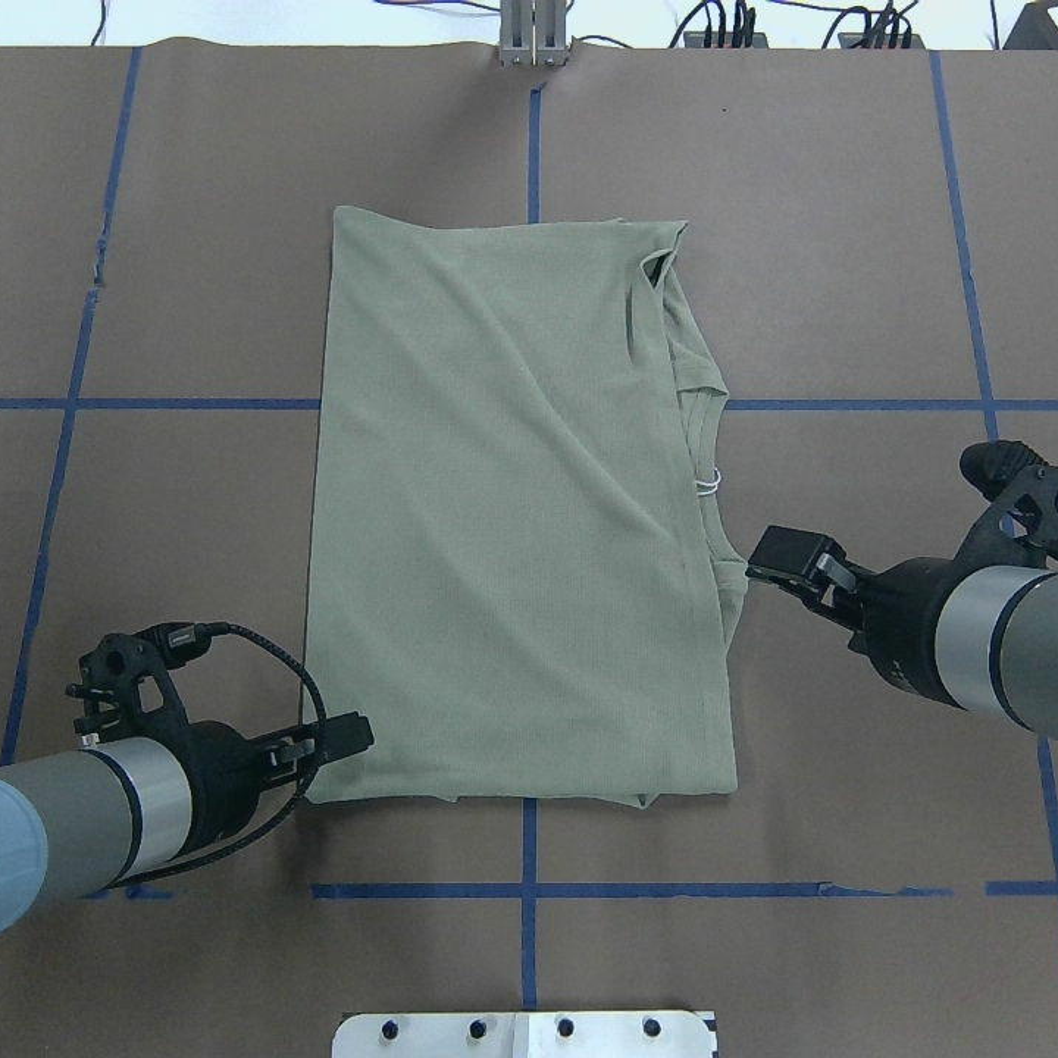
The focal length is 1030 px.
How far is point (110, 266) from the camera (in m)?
0.939
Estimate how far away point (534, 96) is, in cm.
102.1
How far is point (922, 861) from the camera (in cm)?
76.7
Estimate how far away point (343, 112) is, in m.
1.012
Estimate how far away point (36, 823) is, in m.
0.487
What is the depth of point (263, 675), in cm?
81.0
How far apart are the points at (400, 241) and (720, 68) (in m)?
0.381
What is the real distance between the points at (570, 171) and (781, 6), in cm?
42.5
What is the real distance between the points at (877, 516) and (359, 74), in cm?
66.5
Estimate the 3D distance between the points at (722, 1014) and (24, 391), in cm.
76.5
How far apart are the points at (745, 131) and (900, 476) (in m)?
0.386
